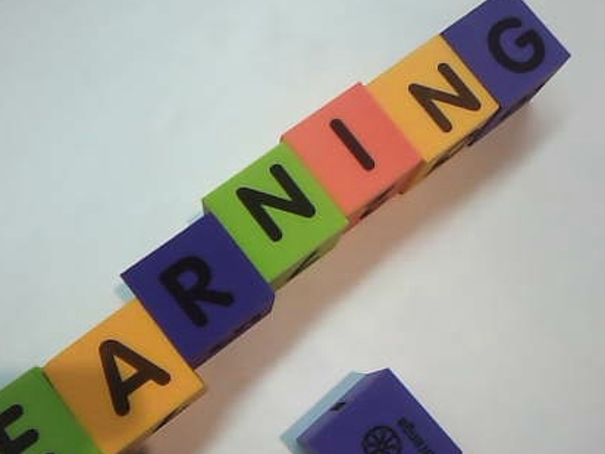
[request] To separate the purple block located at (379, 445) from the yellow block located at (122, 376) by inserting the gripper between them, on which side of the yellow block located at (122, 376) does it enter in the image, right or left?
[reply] right
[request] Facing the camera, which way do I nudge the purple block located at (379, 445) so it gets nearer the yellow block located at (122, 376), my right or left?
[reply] right
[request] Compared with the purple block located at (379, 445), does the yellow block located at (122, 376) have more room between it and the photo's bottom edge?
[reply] yes
